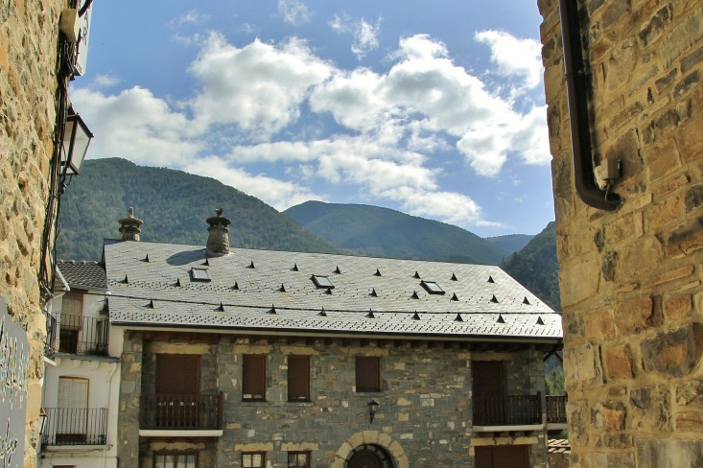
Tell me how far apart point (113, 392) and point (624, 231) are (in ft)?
47.4

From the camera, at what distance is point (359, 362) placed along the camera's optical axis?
18249mm

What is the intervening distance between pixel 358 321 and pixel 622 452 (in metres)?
14.9

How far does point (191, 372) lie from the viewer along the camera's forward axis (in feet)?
55.5

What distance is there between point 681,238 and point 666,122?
559 millimetres

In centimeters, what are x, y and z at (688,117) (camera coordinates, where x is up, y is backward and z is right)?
(51, -321, 149)

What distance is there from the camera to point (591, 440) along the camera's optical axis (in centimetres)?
369

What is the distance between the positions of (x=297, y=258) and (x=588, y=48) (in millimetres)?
18437

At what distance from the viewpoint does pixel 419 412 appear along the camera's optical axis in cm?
1832

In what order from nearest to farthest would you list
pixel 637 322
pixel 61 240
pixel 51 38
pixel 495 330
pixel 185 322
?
pixel 637 322 → pixel 51 38 → pixel 185 322 → pixel 495 330 → pixel 61 240

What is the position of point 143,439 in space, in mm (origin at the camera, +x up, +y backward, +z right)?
(-4606, -15988, -4657)

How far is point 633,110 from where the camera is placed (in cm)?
356

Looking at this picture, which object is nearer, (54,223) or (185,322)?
(54,223)

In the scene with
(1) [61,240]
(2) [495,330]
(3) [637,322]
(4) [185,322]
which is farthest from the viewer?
(1) [61,240]

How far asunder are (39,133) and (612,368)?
3.62 m

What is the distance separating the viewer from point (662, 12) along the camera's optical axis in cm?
342

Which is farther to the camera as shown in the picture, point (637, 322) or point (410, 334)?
point (410, 334)

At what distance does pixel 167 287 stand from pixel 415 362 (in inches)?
261

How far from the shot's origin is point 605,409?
3.60 meters

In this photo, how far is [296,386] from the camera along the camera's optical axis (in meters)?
17.6

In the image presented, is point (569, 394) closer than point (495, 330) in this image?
Yes

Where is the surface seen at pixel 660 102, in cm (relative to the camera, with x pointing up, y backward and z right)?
(61, -339, 144)

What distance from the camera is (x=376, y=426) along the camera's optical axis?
1772 centimetres
